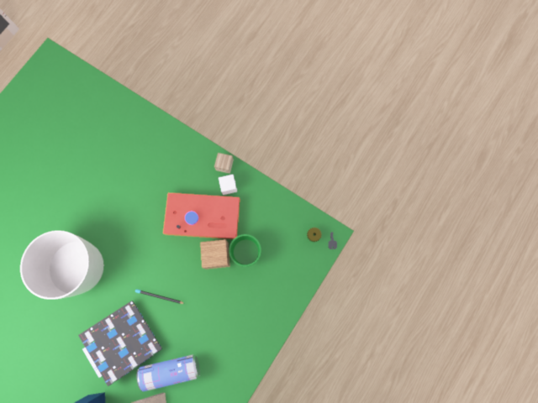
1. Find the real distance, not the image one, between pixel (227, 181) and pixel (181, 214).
about 6 in
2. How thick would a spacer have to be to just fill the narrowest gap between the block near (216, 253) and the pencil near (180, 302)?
about 4 in
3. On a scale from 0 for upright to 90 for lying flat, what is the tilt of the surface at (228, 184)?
about 89°
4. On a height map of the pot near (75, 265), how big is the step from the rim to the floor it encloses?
about 4 in
